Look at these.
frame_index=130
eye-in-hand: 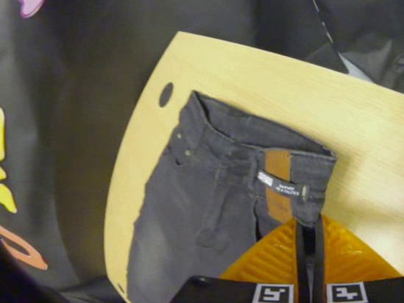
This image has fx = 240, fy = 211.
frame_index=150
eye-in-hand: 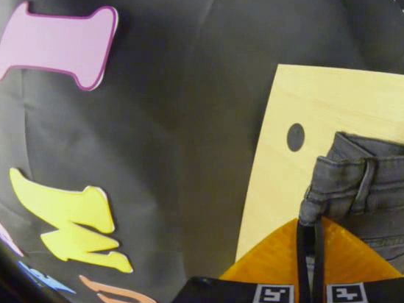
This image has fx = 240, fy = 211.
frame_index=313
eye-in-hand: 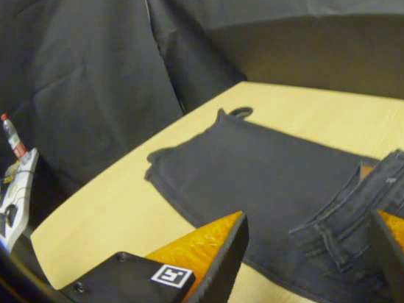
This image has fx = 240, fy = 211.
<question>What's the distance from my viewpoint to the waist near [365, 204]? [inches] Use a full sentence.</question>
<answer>The photo places the waist near [365, 204] at a depth of 7.1 inches.</answer>
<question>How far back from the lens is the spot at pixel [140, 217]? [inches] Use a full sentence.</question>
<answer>Along the camera's viewing axis, the spot at pixel [140, 217] is 12.4 inches out.</answer>
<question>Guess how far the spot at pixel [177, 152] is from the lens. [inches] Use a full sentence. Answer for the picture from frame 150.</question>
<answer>The distance from the camera to the spot at pixel [177, 152] is 19.7 inches.</answer>
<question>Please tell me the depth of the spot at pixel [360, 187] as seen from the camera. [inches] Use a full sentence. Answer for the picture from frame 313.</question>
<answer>The spot at pixel [360, 187] lies at roughly 7.9 inches from the camera.</answer>
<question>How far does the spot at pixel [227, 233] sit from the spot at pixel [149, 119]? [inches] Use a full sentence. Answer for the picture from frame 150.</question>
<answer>The direct distance between the spot at pixel [149, 119] and the spot at pixel [227, 233] works out to 15.9 inches.</answer>
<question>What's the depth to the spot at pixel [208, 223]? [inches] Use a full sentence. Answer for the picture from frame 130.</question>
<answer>The z-distance from the camera to the spot at pixel [208, 223] is 11.1 inches.</answer>
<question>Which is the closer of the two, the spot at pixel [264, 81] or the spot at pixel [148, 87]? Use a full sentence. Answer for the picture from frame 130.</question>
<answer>Out of the spot at pixel [264, 81] and the spot at pixel [148, 87], closest to the camera is the spot at pixel [264, 81].</answer>
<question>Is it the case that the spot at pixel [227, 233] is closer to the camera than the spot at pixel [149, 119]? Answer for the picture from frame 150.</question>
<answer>No.</answer>
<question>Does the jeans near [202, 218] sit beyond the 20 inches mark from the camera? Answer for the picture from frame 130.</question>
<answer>No.</answer>
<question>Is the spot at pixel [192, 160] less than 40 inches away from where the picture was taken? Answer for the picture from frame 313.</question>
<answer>Yes.</answer>
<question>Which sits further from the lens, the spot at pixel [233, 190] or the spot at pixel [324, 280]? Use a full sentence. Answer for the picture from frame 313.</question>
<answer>Of the spot at pixel [324, 280] and the spot at pixel [233, 190], the more distant from the viewpoint is the spot at pixel [233, 190].</answer>
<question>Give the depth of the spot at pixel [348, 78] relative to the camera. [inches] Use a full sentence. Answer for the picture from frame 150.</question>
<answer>From the look of it, the spot at pixel [348, 78] is 11.0 inches from the camera.</answer>
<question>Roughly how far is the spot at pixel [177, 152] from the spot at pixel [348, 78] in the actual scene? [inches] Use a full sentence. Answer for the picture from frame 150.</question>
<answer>Between the spot at pixel [177, 152] and the spot at pixel [348, 78], the distance is 14.2 inches.</answer>
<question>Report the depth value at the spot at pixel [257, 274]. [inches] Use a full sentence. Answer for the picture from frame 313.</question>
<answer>The range from the camera to the spot at pixel [257, 274] is 7.5 inches.</answer>
